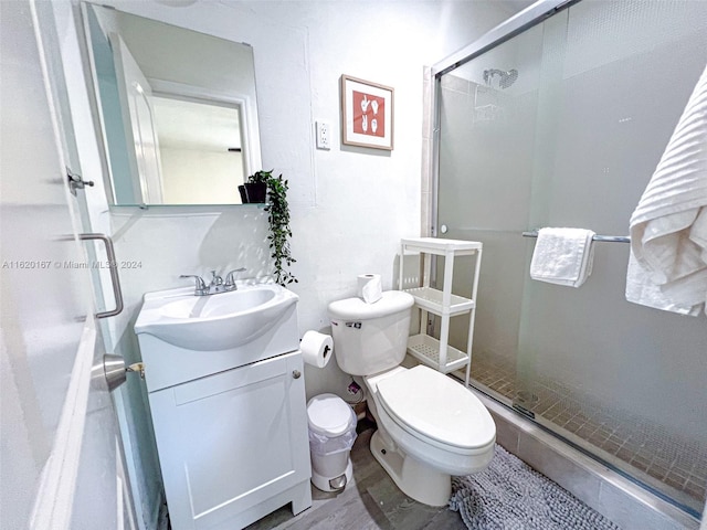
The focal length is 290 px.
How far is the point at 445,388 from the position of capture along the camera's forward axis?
1.14 m

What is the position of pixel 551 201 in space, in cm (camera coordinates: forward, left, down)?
(125, -86, -27)

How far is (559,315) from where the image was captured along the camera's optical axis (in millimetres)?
1314

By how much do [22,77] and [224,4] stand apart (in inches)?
42.2

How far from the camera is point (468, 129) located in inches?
59.5

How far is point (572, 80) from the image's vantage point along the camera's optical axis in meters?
1.17

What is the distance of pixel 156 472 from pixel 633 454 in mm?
1818

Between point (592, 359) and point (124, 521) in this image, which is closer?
point (124, 521)

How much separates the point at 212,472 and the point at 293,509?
0.39 metres

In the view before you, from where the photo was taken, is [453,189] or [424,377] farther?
[453,189]

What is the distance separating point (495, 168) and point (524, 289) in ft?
2.01

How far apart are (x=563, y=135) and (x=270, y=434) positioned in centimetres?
163

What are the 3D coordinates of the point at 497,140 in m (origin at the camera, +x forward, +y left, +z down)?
(1.42, -0.71, -0.61)

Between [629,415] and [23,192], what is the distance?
1.77m

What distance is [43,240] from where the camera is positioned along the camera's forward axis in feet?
0.93

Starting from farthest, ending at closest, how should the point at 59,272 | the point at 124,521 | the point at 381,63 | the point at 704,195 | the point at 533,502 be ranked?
the point at 381,63
the point at 533,502
the point at 704,195
the point at 124,521
the point at 59,272

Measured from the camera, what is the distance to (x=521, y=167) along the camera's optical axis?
135cm

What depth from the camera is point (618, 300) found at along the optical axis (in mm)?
1148

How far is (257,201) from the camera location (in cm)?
111

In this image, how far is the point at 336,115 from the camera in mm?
1298

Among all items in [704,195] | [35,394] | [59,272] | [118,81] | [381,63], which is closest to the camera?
[35,394]

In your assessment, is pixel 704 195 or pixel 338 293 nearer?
pixel 704 195

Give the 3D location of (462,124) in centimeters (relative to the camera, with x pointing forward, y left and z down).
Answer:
(153, -57, -74)
